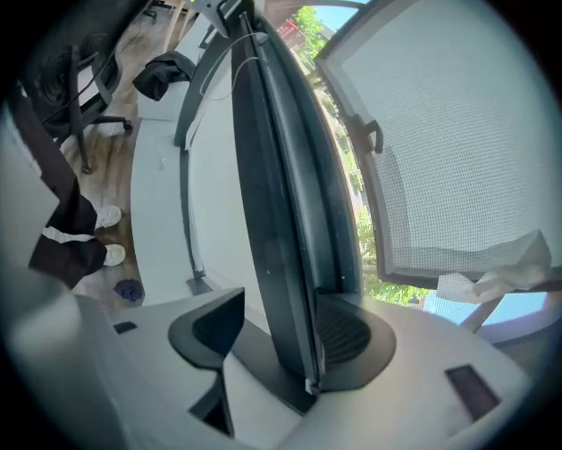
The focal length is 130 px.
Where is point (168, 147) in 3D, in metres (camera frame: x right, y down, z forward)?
(-0.738, -0.511, 0.654)

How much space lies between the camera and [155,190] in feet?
2.018

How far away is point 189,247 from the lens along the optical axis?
723 mm

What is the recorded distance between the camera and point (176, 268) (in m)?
0.660

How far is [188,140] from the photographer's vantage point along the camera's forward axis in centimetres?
66.1

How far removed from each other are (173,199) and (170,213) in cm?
9.1

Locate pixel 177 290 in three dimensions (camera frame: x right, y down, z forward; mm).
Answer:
(-617, 392, 640)

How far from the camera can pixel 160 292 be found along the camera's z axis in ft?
1.888

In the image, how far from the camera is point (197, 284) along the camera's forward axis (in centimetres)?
64.3

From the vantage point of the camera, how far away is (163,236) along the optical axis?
0.632 meters

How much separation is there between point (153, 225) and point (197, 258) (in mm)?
331

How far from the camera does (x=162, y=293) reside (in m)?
0.581

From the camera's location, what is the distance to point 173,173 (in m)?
0.685

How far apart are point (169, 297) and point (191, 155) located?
2.958 feet

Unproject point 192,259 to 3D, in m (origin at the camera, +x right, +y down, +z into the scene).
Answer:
(-0.541, 0.215, 0.725)
